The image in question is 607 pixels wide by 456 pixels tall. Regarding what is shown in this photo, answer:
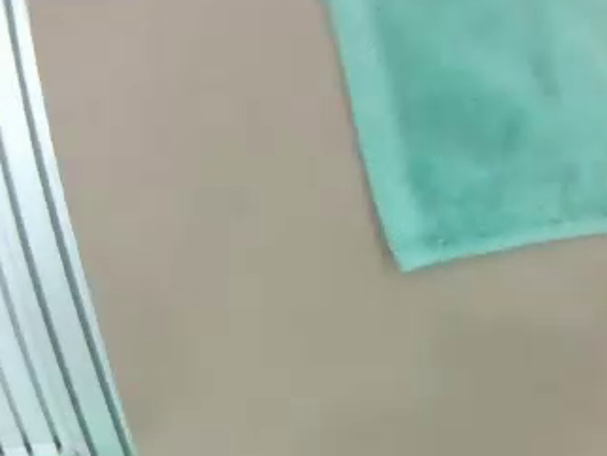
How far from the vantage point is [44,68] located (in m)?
0.338

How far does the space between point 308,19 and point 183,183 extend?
10.2 cm

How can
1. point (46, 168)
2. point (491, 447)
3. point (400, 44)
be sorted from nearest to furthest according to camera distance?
point (400, 44) → point (491, 447) → point (46, 168)

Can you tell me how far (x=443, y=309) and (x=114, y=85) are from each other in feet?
0.674

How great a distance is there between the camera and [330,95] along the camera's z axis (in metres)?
0.332

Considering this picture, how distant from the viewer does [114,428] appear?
20.67 inches

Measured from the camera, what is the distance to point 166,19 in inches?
13.01

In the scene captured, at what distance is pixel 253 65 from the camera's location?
332 millimetres

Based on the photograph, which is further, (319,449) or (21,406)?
(21,406)

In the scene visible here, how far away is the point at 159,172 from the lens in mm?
344

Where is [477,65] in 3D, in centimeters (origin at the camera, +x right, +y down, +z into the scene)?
(8.4, -8.2, 32.3)

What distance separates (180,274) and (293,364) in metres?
0.077

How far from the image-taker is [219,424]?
1.209 ft

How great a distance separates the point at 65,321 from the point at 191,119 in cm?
25.1

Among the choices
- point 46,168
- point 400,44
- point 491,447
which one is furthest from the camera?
point 46,168

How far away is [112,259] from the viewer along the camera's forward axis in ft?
1.163

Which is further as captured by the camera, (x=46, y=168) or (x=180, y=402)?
(x=46, y=168)

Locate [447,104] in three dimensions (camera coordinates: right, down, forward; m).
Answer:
(0.070, -0.062, 0.328)

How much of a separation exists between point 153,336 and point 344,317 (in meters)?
0.103

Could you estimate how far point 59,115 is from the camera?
0.342 metres

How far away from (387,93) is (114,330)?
7.51 inches

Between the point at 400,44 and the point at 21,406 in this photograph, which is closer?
the point at 400,44

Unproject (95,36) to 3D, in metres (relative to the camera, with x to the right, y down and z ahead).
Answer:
(-0.107, -0.100, 0.334)
